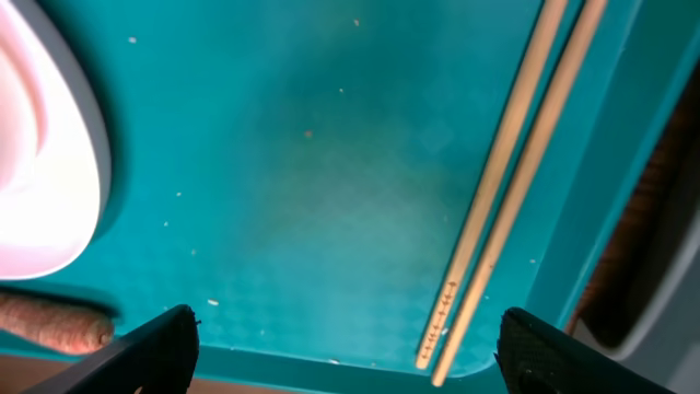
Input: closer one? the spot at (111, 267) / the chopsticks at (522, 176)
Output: chopsticks at (522, 176)
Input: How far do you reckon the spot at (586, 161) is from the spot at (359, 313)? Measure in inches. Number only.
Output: 5.3
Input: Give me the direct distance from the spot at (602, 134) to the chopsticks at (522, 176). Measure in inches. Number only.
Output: 1.2
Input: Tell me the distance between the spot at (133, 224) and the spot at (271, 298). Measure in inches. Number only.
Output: 3.3
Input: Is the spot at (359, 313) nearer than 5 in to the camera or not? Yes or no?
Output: No.
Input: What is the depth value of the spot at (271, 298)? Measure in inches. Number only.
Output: 8.1
